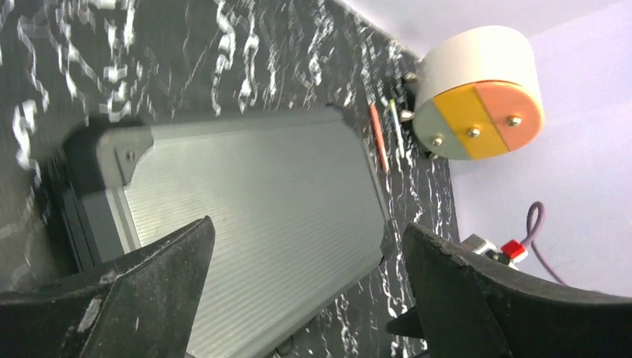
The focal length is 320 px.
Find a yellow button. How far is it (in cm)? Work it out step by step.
Pixel: (457, 102)
Edges: (455, 133), (488, 115)
Size in pixels = √((488 - 455)² + (133 - 115)²) = 38 px
Physical size ≈ 7.2 cm
Distance = focal length × physical size / size in pixels = 320 × 7.2 / 38 = 60.6 cm
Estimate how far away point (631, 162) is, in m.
0.690
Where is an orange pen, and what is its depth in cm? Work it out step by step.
Pixel: (375, 124)
Edges: (372, 103), (385, 172)
Size in pixels = √((385 - 372)² + (172 - 103)²) = 70 px
Physical size ≈ 14.2 cm
Distance = focal length × physical size / size in pixels = 320 × 14.2 / 70 = 64.9 cm
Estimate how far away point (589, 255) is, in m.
0.723
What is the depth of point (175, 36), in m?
0.364
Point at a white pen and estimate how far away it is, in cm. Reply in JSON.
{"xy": [391, 102], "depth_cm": 70.7}
